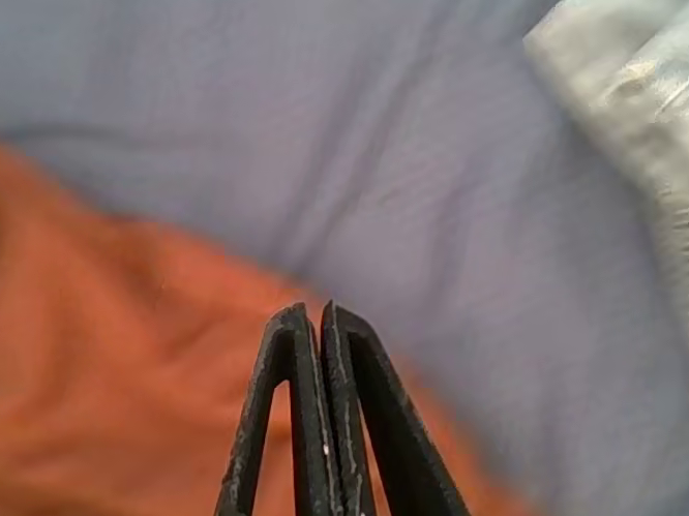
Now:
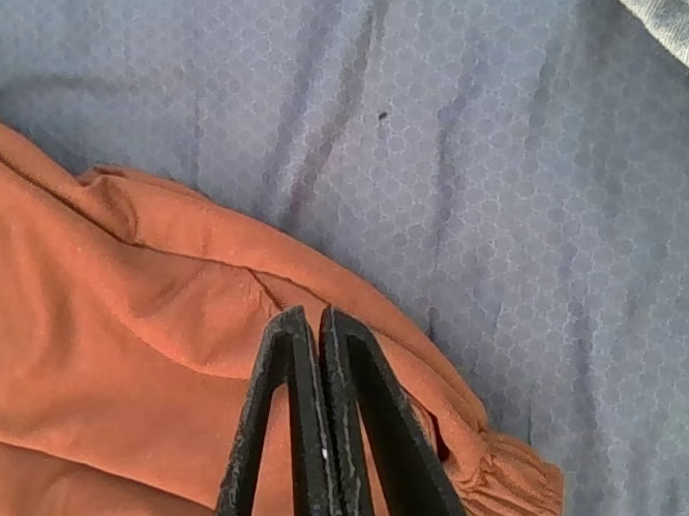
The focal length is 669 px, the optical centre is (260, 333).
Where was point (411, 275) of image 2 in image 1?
[407, 336]
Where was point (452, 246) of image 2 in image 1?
[445, 313]
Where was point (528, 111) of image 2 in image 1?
[515, 205]
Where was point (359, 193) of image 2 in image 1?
[365, 261]
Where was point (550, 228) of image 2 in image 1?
[530, 303]
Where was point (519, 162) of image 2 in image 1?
[507, 247]
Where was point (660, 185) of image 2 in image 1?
[620, 275]
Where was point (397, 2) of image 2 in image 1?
[410, 104]
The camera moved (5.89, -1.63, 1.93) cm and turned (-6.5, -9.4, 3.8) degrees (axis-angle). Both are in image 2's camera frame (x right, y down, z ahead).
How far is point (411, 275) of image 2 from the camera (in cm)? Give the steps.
Same point in image 1: (407, 336)
Lens distortion: small
Without the rotation = (407, 336) rotated by (6.5, 9.4, -3.8) degrees = (526, 244)
Shift in x = 526 - 411 = 115 px
Pixels from centre = 526 - 260 = 266 px
Depth = (focal length × move right - pixels from centre × move ahead) / shift = (669 × 5.89 - 266 × 1.93) / 115 = (3940.41 - 513.38) / 115 = 3427.03 / 115 = 29.8 cm
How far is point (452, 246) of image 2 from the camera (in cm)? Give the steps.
Same point in image 1: (445, 313)
Lens distortion: small
Without the rotation = (445, 313) rotated by (6.5, 9.4, -3.8) degrees = (568, 216)
Shift in x = 568 - 452 = 116 px
Pixels from centre = 568 - 260 = 308 px
Depth = (focal length × move right - pixels from centre × move ahead) / shift = (669 × 5.89 - 308 × 1.93) / 116 = (3940.41 - 594.44) / 116 = 3345.97 / 116 = 28.8 cm
